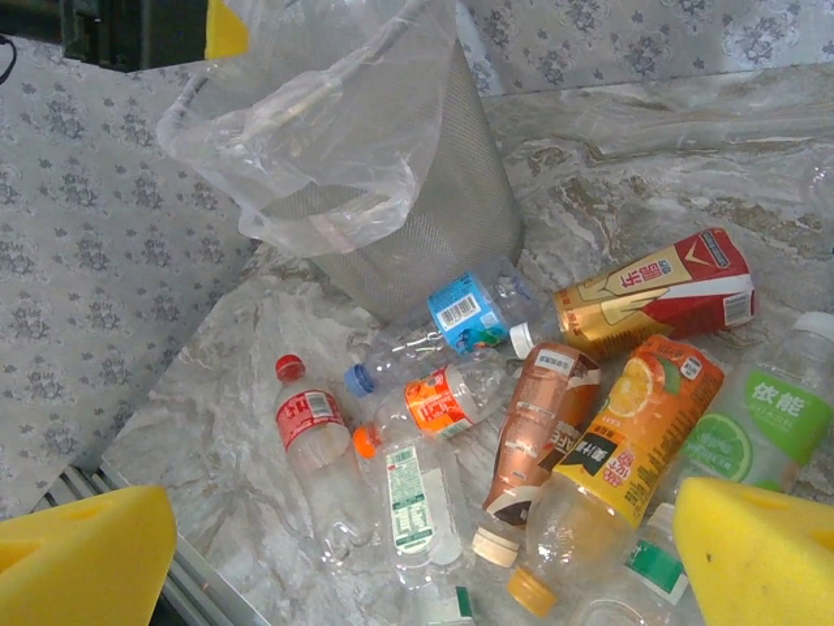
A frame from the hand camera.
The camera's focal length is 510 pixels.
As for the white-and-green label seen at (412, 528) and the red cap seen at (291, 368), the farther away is the red cap.
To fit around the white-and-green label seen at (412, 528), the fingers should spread 3cm.
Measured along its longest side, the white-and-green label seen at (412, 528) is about 7cm.
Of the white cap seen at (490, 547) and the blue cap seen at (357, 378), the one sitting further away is the blue cap.
